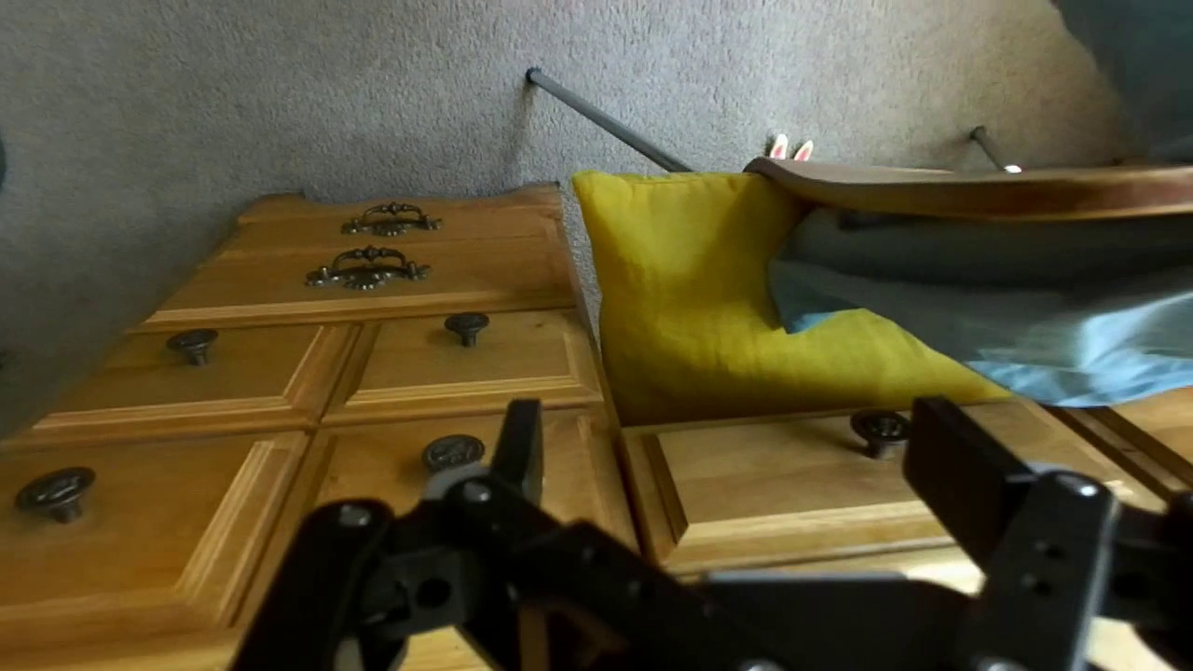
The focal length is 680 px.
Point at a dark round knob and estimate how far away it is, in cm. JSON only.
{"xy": [51, 495], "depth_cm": 31.5}
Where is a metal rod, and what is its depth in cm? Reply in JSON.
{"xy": [536, 77], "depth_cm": 83.8}
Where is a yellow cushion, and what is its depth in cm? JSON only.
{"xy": [706, 362], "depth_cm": 48.2}
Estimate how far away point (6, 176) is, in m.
0.821
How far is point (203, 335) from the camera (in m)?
0.463
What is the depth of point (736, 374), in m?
0.482
